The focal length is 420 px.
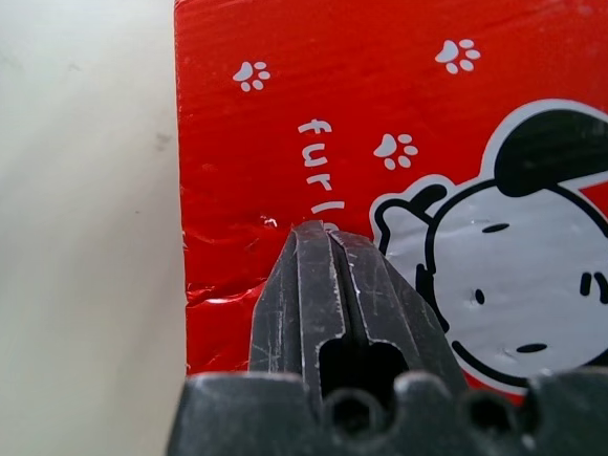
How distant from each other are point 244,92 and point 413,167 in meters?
0.057

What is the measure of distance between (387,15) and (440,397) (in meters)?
0.106

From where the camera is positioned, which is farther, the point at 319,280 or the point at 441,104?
the point at 441,104

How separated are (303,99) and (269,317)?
7.6 cm

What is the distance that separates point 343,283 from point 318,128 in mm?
59

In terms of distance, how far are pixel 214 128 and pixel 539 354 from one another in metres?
0.108

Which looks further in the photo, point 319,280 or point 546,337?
point 546,337

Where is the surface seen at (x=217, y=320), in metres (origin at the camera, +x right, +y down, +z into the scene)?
(-0.023, 0.025, 0.112)

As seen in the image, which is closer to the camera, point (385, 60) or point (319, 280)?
point (319, 280)

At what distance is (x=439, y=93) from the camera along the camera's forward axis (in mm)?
113

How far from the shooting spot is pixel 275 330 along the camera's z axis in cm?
6.5

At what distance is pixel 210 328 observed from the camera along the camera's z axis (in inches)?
4.40

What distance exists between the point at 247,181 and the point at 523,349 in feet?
0.275

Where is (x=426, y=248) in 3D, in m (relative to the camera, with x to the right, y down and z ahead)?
(0.032, 0.006, 0.109)

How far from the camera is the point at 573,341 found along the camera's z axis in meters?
0.097

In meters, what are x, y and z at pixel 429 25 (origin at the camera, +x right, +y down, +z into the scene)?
(0.035, -0.057, 0.115)

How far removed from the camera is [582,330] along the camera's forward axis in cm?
9.7

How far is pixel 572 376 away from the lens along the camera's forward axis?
53mm

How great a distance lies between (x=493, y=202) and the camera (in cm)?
10.4

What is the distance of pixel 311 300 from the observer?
6.7cm

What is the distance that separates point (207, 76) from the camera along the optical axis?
0.132 metres
